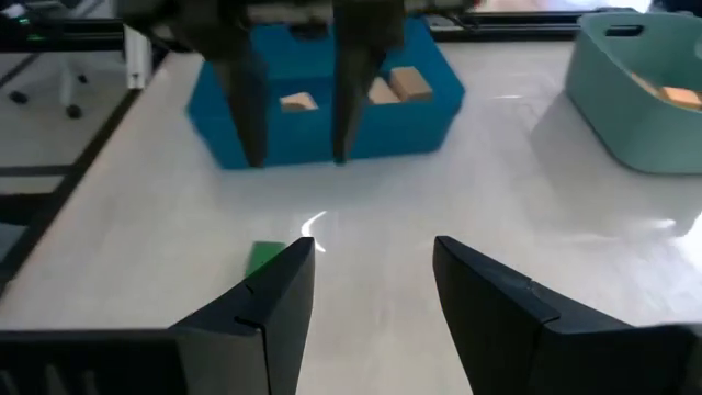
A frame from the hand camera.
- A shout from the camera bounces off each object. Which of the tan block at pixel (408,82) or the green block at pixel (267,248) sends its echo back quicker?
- the green block
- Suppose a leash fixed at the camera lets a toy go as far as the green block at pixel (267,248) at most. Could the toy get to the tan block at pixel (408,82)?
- no
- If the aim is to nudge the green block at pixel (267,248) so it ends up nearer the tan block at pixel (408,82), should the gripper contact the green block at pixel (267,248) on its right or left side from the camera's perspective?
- left
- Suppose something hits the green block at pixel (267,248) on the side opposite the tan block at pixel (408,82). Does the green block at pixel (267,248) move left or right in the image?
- right
